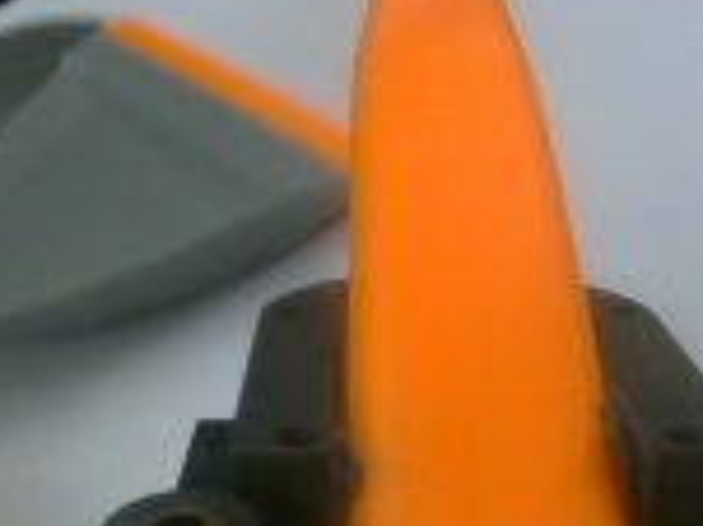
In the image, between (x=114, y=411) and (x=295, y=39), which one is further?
(x=295, y=39)

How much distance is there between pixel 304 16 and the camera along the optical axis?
1.243ft

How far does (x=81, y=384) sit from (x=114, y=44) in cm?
17.0

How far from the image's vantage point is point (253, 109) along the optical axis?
0.34m

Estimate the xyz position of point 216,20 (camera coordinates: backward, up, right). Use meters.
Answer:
(-0.398, 0.094, -0.052)

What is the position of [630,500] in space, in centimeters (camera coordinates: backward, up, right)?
(-7.8, -1.9, 2.2)

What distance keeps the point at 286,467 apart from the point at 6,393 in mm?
222

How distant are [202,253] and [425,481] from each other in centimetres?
19.8

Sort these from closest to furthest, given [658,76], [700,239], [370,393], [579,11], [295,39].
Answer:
1. [370,393]
2. [700,239]
3. [658,76]
4. [579,11]
5. [295,39]

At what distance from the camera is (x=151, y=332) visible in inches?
10.99

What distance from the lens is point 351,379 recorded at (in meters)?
0.09

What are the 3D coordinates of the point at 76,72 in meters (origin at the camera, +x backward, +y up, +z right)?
(-0.390, 0.073, -0.105)

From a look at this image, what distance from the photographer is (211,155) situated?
1.068 ft

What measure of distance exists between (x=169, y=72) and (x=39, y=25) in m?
0.07

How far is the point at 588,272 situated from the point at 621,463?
172 millimetres

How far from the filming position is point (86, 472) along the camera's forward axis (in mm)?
249

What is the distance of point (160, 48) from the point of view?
38.6 centimetres

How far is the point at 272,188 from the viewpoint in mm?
302

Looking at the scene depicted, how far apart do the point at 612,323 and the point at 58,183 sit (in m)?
0.28

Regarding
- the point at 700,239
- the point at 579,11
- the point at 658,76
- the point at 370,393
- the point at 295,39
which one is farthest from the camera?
the point at 295,39

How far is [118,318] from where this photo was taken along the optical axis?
0.28 m

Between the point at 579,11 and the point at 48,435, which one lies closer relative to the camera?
the point at 48,435
